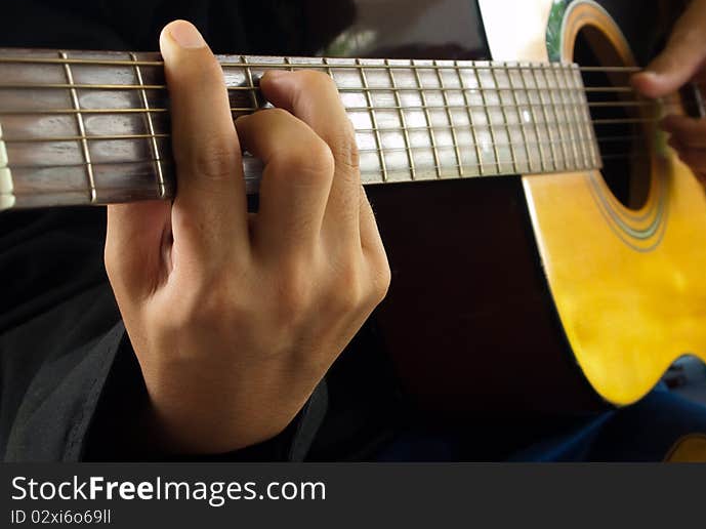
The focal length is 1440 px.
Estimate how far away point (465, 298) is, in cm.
59.7
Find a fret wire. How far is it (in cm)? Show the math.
Location: (81, 131)
Opposite edges: (64, 52), (95, 203)
Size in pixels = √((95 − 64)² + (203 − 52)²) = 154 px
True size ≈ 4.6 cm
Depth = focal length × true size / size in pixels = 1440 × 4.6 / 154 = 43.0 cm
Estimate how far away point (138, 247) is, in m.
0.461
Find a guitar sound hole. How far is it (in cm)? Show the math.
Location: (616, 118)
Opposite edges: (589, 26), (638, 208)
Size in pixels = √((638 − 589)² + (208 − 26)²) = 188 px
True size ≈ 9.4 cm
Depth = focal length × true size / size in pixels = 1440 × 9.4 / 188 = 72.0 cm
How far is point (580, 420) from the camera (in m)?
0.640
